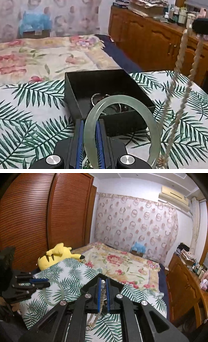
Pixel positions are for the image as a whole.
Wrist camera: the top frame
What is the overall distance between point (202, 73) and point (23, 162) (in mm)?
1369

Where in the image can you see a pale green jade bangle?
(121, 107)

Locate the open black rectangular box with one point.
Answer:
(74, 86)

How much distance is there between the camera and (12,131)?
0.875ft

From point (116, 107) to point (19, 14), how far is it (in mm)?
1938

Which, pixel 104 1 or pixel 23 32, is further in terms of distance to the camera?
pixel 104 1

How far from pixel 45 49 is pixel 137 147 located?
1154 mm

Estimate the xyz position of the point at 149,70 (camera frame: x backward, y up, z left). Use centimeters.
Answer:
(-181.1, 14.5, -46.4)

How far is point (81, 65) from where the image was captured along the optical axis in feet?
3.73

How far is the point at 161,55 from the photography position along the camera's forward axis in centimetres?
163.1

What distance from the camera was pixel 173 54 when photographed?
58.79 inches

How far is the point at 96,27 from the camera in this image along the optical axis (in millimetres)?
2247

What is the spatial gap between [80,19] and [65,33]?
0.25 metres

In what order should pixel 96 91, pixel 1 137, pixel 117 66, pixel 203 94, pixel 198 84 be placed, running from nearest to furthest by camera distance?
pixel 1 137, pixel 96 91, pixel 203 94, pixel 117 66, pixel 198 84

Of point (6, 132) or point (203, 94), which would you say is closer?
point (6, 132)

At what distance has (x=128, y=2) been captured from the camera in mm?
2027

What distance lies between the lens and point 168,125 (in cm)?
34.0

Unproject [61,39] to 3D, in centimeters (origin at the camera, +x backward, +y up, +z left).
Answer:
(-142.8, 36.5, 34.8)

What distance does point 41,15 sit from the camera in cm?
190.0
